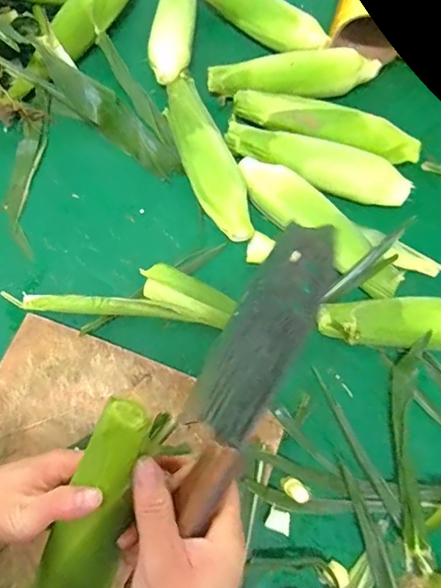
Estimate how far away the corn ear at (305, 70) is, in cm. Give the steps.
Opposite edges: (206, 82), (382, 66)
Actual span: about 23.5 cm
Span in the image = sqrt((382 - 206)^2 + (82 - 66)^2) = 177 px
Focal length: about 470 px
Depth = focal length * actual span / span in the image = 470 * 23.5 / 177 = 62.4 cm
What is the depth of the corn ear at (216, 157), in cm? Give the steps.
Opposite edges: (173, 81), (242, 242)
Actual span: about 21.6 cm
Span in the image = sqrt((242 - 173)^2 + (242 - 81)^2) = 175 px
Depth = focal length * actual span / span in the image = 470 * 21.6 / 175 = 58.0 cm
